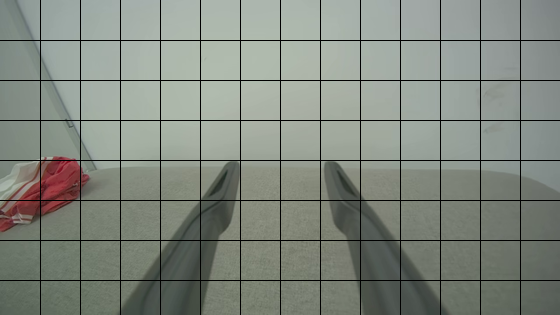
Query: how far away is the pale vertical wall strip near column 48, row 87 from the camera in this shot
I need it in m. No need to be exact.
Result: 0.76 m.
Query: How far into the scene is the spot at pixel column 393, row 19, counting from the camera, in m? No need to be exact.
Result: 0.48 m.
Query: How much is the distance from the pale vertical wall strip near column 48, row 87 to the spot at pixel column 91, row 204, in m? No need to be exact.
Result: 0.71 m.
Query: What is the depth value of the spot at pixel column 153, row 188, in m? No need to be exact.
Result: 0.45 m.
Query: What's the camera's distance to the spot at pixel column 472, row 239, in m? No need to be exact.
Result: 0.25 m.
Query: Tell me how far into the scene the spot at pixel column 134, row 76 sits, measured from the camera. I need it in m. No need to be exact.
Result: 0.70 m.
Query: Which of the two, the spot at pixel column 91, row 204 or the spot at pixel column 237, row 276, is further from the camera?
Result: The spot at pixel column 91, row 204.
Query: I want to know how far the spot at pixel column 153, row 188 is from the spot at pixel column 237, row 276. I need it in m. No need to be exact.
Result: 0.31 m.
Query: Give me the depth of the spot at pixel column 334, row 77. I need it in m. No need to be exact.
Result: 0.56 m.
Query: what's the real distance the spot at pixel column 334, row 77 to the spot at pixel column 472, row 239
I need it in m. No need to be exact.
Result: 0.45 m.
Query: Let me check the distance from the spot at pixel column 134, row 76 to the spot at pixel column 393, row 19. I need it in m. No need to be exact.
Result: 0.78 m.
